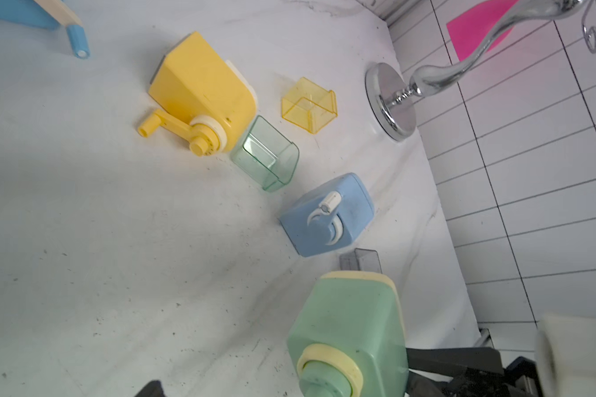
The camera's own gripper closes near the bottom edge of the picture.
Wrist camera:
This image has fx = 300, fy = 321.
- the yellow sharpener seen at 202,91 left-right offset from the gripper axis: Left: 0.06 metres
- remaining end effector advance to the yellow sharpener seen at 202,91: 0.21 metres
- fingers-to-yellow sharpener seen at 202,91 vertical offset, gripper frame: Up: 0.07 metres
